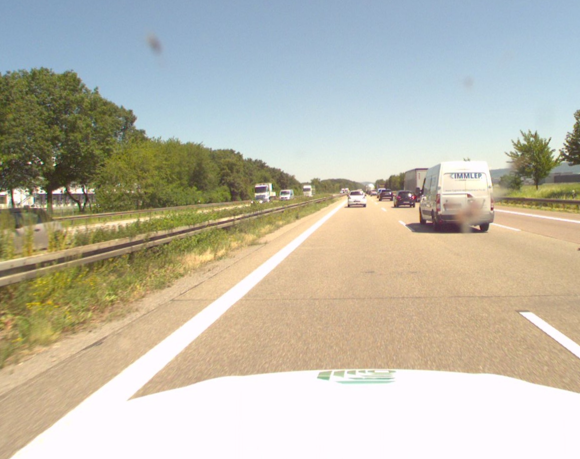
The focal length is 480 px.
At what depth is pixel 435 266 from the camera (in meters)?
9.05

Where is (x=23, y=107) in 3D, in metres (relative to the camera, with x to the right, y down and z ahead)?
(-30.06, -13.98, 58.94)

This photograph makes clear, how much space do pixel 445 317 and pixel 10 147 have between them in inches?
2114

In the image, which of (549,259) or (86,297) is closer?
(86,297)

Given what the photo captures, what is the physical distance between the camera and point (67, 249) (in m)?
7.69

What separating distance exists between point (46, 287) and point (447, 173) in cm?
1198

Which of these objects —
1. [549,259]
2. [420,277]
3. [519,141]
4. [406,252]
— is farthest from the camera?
[519,141]

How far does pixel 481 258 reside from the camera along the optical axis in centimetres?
989

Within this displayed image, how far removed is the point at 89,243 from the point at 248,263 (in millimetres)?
3237

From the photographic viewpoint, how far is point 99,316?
6.62 metres

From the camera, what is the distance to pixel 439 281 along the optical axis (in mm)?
7687

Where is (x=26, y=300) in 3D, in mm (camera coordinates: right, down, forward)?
(-3323, 869, 6832)

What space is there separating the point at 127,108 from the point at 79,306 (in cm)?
7821

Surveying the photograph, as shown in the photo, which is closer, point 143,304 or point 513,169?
point 143,304

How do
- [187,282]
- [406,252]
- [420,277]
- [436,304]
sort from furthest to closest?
1. [406,252]
2. [187,282]
3. [420,277]
4. [436,304]

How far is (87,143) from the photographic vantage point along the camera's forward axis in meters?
63.5

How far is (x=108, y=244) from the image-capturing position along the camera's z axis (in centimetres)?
889

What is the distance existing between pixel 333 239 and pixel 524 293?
840 centimetres

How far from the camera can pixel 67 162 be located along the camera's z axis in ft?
205

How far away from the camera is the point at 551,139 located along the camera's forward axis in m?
46.6

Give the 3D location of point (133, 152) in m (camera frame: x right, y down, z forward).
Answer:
(-20.21, -10.27, 66.42)

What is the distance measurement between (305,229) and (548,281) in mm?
11843

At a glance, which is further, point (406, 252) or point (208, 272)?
point (406, 252)
